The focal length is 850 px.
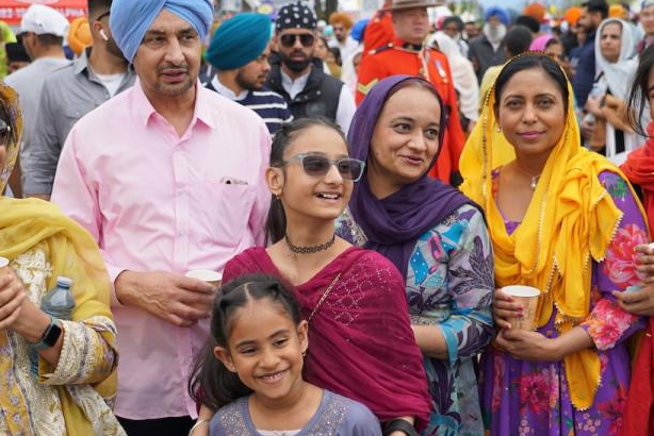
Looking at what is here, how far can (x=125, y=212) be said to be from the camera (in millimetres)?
2656

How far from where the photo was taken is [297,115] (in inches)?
236

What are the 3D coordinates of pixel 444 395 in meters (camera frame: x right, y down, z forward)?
(0.35, 0.53, 2.51)

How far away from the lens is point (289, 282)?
90.3 inches

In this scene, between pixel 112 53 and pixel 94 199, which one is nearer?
pixel 94 199

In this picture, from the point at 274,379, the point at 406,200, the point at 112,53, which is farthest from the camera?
the point at 112,53

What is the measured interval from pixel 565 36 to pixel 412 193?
582 inches

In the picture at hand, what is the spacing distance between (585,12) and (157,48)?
30.2 ft

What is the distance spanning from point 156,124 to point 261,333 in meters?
0.91

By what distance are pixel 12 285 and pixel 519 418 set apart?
5.17ft

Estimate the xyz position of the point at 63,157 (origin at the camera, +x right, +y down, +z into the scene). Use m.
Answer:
(-0.85, -0.19, 2.73)

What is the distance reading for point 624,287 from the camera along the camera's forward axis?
2.58 metres

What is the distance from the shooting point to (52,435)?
225 centimetres

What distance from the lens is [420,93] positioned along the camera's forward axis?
2.54 metres

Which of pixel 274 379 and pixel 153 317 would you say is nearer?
pixel 274 379

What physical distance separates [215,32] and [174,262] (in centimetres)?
336

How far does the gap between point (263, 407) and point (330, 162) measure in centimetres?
68

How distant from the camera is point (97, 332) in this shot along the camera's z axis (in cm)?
228

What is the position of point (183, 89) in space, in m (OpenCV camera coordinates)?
(-0.45, -0.40, 2.64)

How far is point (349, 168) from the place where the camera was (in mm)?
2352

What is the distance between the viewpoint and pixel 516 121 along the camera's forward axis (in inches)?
108

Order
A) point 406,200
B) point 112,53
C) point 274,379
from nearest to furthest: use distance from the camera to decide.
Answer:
point 274,379 < point 406,200 < point 112,53

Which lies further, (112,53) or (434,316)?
(112,53)
